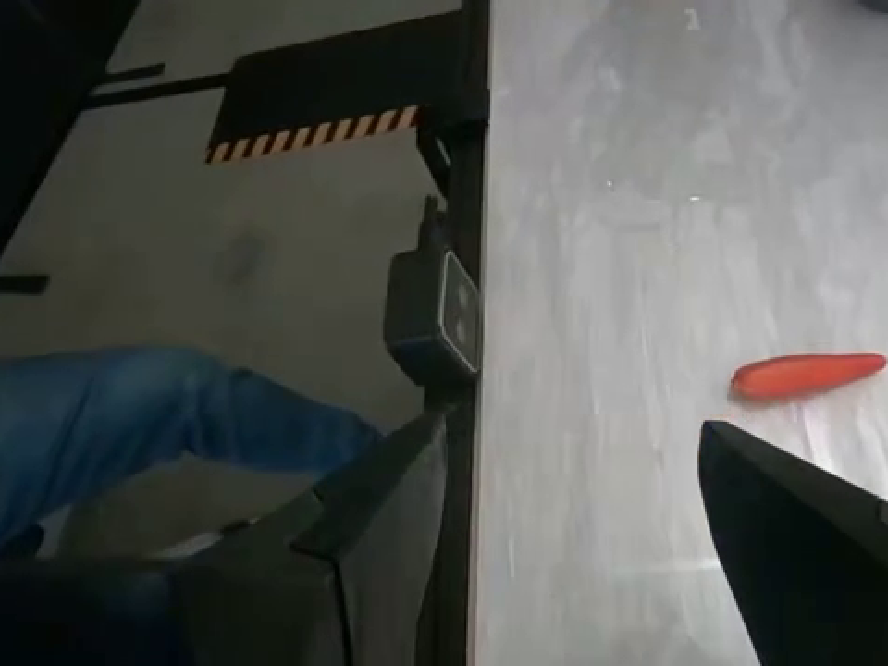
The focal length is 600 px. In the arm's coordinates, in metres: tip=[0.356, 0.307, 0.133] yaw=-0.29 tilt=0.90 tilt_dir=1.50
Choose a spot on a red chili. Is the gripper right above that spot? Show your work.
Red chili: pixel (811, 376)
Where the gripper would land: (645, 556)
Error right in the picture: about 0.070 m
Error up in the picture: about 0.064 m
Picture right, in the arm's axes = (cos(yaw), sin(yaw)) = (cos(-0.29), sin(-0.29)) = (0.958, -0.286)
Picture up, in the arm's axes = (-sin(yaw), cos(yaw)) = (0.286, 0.958)
Move = error right * picture right + error up * picture up = 0.070 * (0.958, -0.286) + 0.064 * (0.286, 0.958) = (0.085, 0.041) m
New position = tip + move = (0.356, 0.307) + (0.085, 0.041) = (0.441, 0.348) m
Length of the move = sqrt(0.085^2 + 0.041^2) = 0.094 m
Lined up (within 0.02 m)? 0.094 >= 0.02, so no
